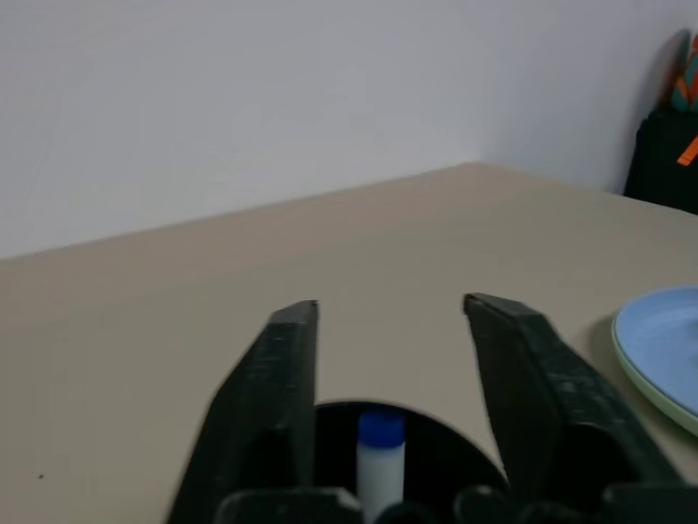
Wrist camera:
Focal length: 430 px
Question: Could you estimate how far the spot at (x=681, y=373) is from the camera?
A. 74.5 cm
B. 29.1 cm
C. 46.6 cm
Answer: B

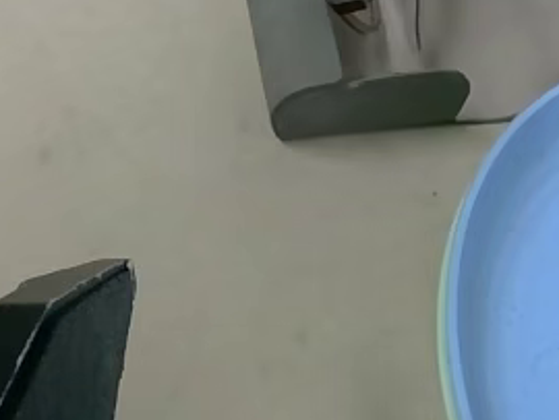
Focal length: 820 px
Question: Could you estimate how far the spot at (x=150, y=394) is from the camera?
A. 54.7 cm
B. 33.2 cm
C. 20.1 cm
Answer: C

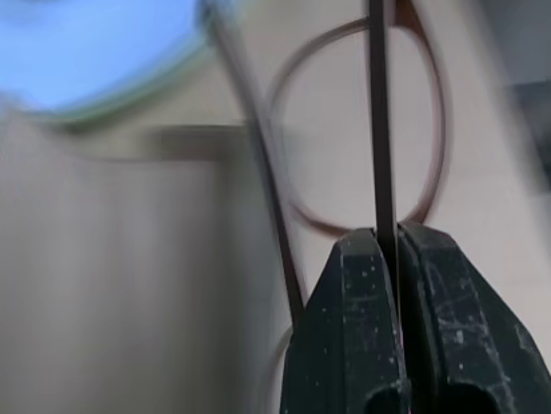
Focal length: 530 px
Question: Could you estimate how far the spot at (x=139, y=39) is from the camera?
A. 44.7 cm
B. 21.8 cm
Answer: B

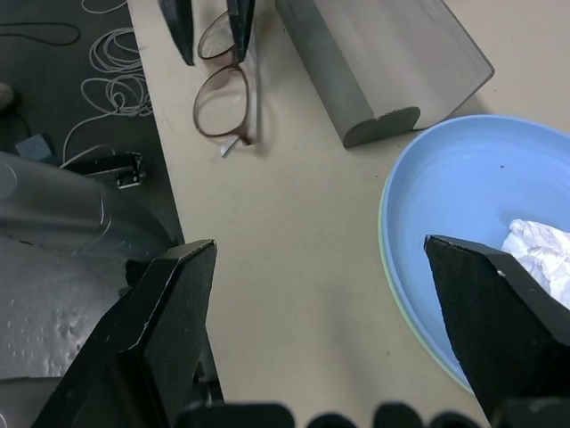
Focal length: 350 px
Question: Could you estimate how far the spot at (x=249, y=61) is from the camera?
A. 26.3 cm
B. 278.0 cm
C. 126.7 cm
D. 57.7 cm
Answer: A

